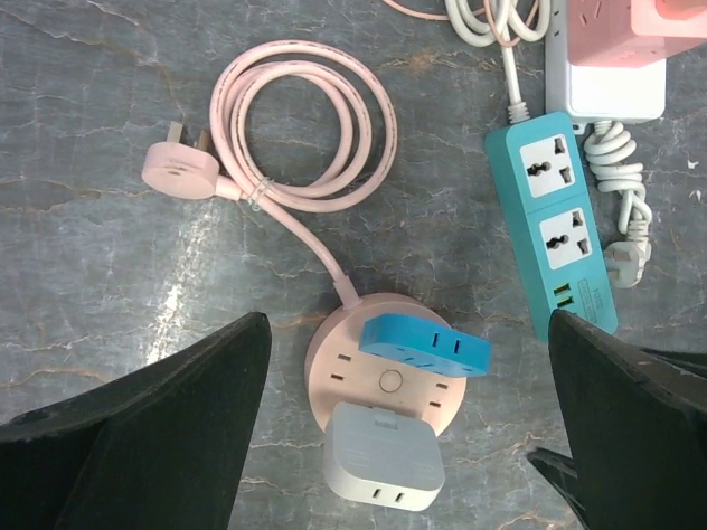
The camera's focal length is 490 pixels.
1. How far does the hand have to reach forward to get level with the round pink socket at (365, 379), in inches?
2 in
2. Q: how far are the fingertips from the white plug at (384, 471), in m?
0.13 m
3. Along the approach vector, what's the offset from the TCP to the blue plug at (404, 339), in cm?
4 cm
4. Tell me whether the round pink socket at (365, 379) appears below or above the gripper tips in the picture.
below
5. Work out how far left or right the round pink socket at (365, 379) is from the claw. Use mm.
27 mm to the left
